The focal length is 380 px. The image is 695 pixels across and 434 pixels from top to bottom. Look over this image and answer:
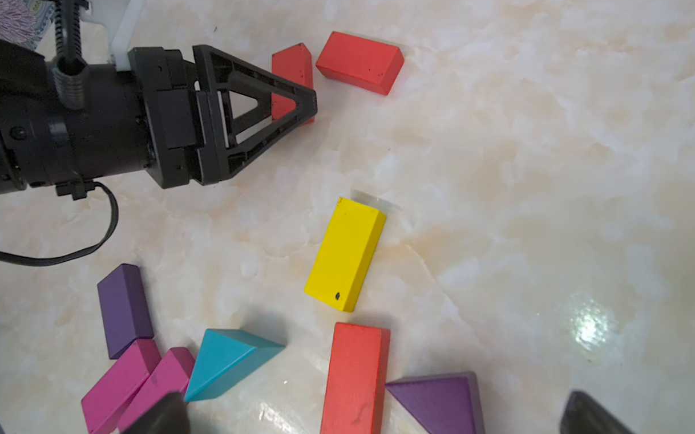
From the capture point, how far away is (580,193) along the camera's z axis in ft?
0.655

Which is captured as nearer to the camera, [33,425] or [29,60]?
[29,60]

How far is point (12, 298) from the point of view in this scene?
38.8 cm

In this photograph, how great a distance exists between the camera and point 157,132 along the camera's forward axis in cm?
19.9

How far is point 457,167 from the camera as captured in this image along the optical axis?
0.233 m

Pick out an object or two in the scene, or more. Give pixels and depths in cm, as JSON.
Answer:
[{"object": "purple wedge", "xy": [443, 413], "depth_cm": 17.4}, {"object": "orange brick", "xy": [354, 388], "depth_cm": 20.9}, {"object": "yellow brick", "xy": [346, 252], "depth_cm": 23.3}, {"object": "teal wedge", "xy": [223, 358], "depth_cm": 23.6}]

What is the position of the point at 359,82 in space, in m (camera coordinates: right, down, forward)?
(0.009, -0.091, 0.271)

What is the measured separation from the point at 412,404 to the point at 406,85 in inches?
7.40

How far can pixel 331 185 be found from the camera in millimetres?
270

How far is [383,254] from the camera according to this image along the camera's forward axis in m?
0.240

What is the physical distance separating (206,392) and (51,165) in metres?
0.144

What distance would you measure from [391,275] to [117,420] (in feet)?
0.716

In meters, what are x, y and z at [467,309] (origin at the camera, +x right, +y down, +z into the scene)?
(0.067, 0.047, 0.209)

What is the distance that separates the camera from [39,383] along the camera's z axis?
1.114ft

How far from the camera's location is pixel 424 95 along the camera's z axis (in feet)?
0.841

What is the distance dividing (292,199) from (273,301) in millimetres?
68

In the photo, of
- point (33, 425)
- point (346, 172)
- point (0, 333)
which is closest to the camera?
point (346, 172)

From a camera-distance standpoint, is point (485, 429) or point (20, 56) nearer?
point (20, 56)
